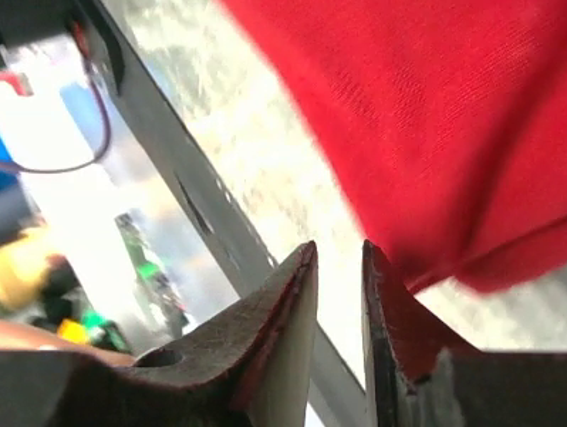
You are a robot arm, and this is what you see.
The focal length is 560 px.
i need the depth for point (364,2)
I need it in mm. Around 135 mm.
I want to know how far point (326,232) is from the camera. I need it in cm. Around 25.7 cm.
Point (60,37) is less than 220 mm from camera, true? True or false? False.
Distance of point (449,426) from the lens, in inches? Around 1.2 in.
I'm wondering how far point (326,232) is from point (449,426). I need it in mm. Around 226 mm.
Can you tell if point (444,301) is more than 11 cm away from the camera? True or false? True.
